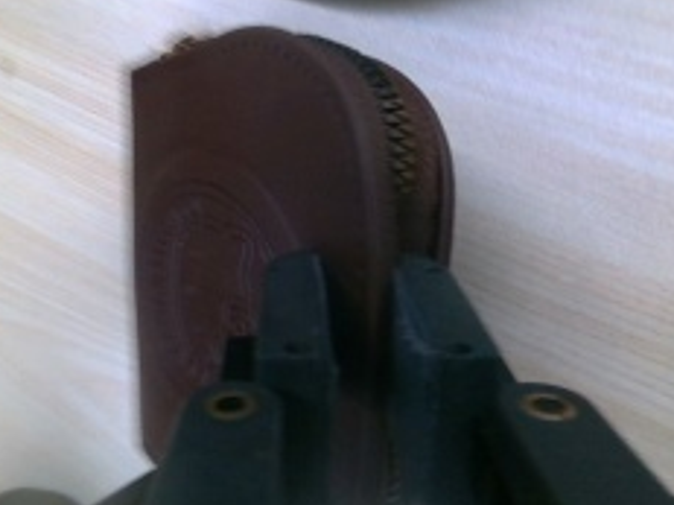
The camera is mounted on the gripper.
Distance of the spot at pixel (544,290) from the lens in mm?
about 160 millimetres
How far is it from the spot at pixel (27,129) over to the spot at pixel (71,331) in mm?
about 63 millimetres
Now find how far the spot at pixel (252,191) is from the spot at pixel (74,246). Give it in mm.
about 86 millimetres
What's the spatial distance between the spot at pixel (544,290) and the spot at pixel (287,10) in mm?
about 97 millimetres
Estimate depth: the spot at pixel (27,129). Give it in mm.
about 187 millimetres
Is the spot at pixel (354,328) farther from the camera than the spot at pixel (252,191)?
no
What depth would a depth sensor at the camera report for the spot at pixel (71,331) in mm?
about 189 millimetres
